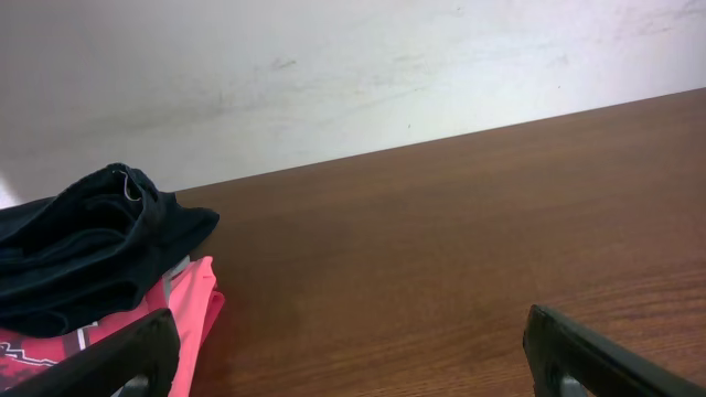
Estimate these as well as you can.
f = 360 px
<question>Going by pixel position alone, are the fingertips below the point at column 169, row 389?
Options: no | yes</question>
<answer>no</answer>
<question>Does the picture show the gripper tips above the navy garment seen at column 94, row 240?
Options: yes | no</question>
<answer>no</answer>
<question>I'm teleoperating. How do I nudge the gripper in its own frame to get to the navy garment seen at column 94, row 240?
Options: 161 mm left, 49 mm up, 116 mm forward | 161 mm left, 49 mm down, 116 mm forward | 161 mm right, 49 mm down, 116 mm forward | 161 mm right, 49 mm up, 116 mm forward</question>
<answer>161 mm left, 49 mm down, 116 mm forward</answer>
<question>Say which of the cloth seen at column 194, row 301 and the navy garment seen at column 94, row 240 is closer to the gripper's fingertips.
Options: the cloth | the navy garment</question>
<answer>the navy garment</answer>
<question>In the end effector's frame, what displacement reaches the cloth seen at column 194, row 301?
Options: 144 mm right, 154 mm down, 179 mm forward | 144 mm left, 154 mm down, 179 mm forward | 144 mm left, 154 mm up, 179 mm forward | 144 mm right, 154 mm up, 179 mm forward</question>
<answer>144 mm left, 154 mm down, 179 mm forward</answer>
